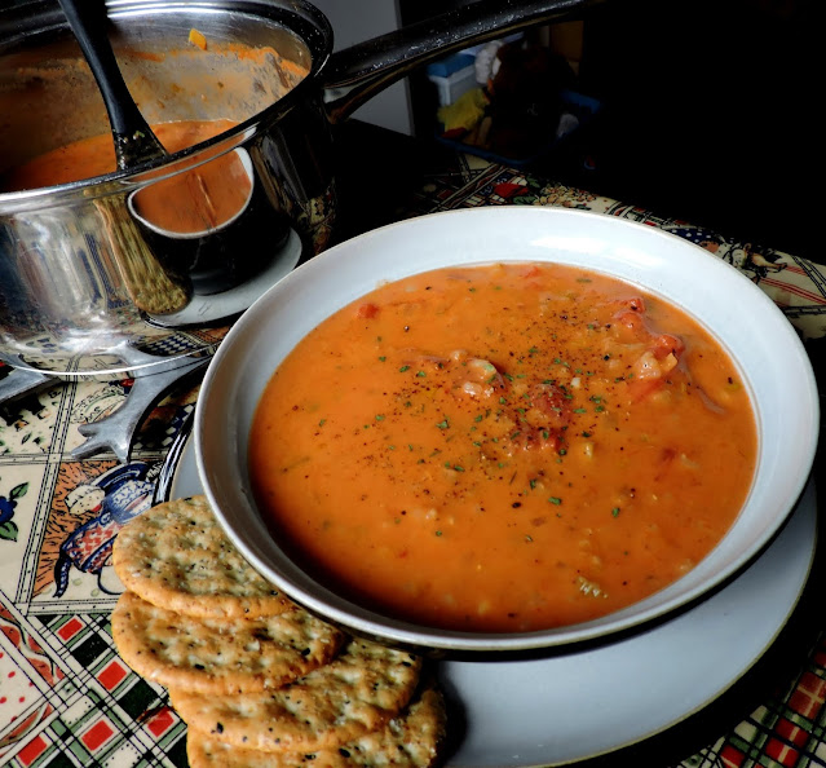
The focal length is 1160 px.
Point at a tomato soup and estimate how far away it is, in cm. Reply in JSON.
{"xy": [502, 446], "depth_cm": 37.0}
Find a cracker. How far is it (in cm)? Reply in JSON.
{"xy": [312, 702], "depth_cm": 31.6}
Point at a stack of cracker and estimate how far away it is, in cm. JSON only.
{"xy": [260, 657], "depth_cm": 32.2}
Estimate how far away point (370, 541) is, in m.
0.349
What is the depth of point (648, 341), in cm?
39.8
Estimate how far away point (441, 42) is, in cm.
41.6
